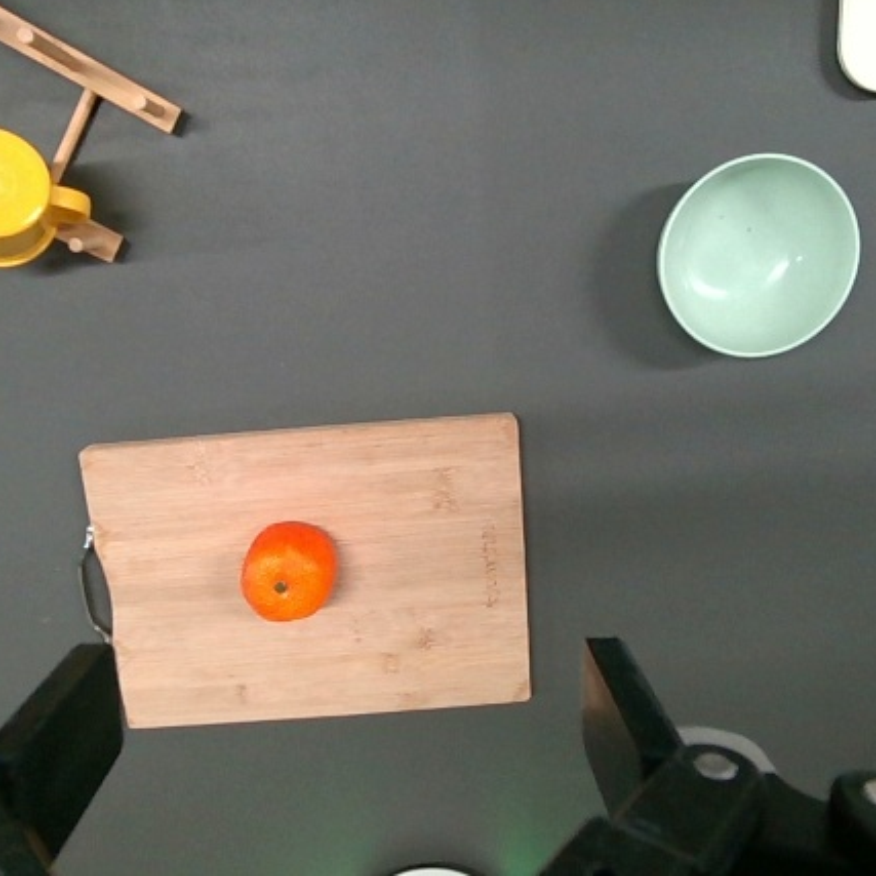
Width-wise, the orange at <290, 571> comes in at 6.9 centimeters.
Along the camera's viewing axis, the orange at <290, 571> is 56.1 centimeters out.
